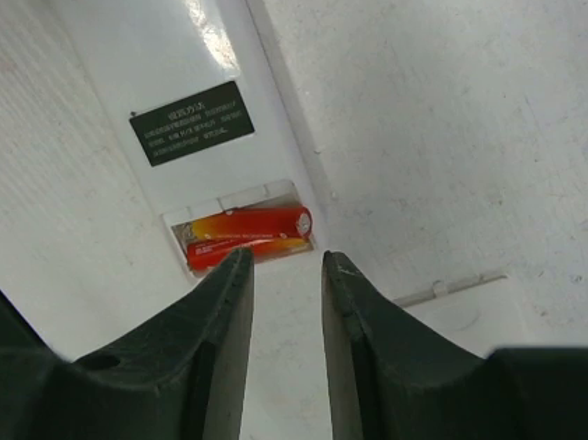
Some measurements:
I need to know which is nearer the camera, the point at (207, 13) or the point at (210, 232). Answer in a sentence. Comparing how far the point at (207, 13) and the point at (210, 232) are from the camera, the nearer is the point at (207, 13).
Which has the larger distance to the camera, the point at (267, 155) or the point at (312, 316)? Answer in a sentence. When the point at (267, 155) and the point at (312, 316) are compared by camera distance, the farther is the point at (312, 316).
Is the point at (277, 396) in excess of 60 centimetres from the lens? No.
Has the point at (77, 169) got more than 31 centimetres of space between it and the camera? No.
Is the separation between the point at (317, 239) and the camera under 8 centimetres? No.
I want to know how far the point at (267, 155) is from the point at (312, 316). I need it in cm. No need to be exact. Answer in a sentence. Taking depth into account, the point at (267, 155) and the point at (312, 316) are 7 centimetres apart.
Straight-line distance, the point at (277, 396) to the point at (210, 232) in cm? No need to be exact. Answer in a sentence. The distance from the point at (277, 396) to the point at (210, 232) is 9 centimetres.
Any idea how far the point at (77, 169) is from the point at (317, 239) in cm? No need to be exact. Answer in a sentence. The direct distance between the point at (77, 169) and the point at (317, 239) works out to 9 centimetres.
